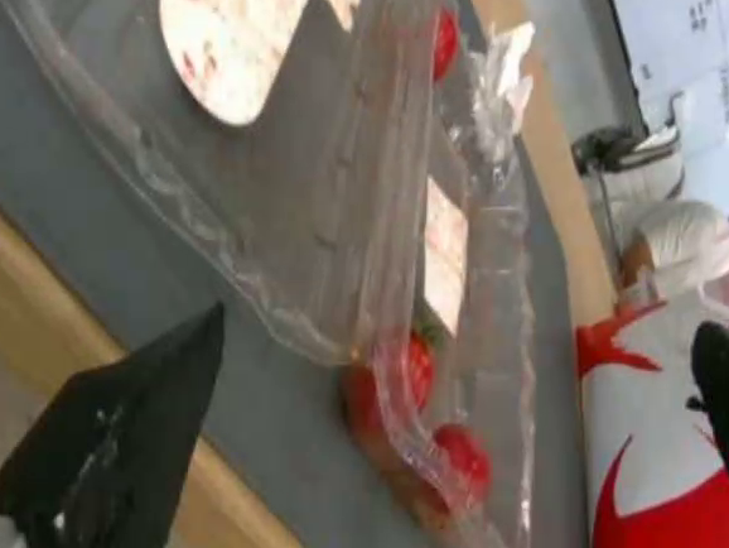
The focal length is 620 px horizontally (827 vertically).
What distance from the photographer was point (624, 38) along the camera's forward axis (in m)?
3.042

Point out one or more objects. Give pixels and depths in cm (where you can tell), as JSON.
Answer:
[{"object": "takeout bag", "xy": [689, 543], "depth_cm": 35.8}, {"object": "opened clear tray", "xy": [309, 166]}]

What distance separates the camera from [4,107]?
12.7cm

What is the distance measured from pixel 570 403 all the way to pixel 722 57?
2967mm

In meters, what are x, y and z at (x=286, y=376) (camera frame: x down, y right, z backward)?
(0.023, -0.022, -0.181)

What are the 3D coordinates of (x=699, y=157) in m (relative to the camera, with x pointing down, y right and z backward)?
(-0.465, 1.771, -3.163)

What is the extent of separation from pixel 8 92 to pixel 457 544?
192 millimetres

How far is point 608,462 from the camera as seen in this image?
0.439 meters

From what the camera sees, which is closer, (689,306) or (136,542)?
(136,542)

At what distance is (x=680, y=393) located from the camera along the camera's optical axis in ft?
1.377

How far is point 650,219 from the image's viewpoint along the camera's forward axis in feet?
7.588

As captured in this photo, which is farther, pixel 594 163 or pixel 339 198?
pixel 594 163

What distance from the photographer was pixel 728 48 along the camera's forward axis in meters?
2.792

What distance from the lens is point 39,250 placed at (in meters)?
0.126

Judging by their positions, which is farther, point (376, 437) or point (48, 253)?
point (376, 437)

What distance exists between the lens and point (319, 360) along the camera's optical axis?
0.598ft

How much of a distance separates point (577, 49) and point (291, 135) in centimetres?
344.6

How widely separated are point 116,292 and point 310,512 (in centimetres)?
7.2
